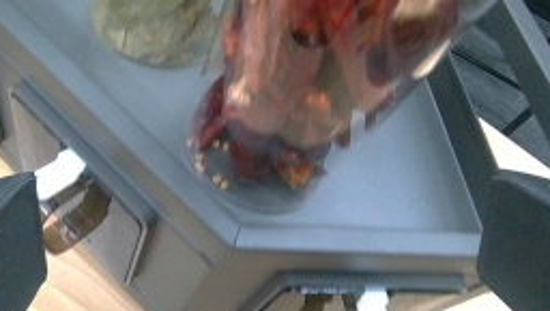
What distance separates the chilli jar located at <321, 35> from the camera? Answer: Looks like 12.2 cm.
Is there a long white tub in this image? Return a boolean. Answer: False
